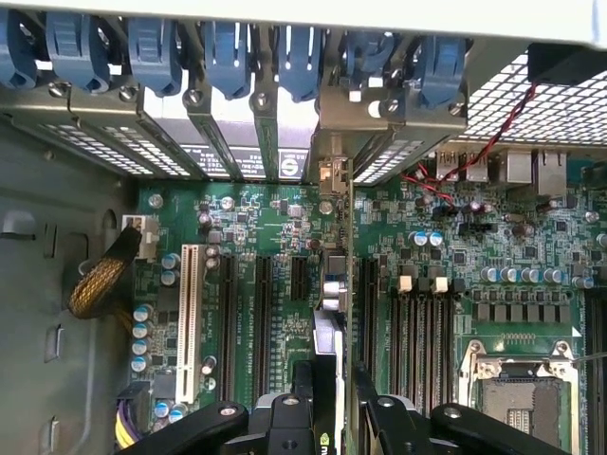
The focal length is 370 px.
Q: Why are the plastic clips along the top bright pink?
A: They aren't pink; the plastic clips along the top are blue.
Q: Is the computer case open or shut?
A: The case is open, with its insides exposed.
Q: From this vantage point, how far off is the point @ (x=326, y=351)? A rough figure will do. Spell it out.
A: one hundred twenty-two millimetres
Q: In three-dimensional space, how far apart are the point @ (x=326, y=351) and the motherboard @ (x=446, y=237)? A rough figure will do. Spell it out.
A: one hundred thirty-eight millimetres
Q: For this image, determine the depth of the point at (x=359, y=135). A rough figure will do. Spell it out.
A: one hundred twenty-five millimetres
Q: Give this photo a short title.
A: Gripper working inside a computer case
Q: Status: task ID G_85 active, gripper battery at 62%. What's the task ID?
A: The task ID is G_85.
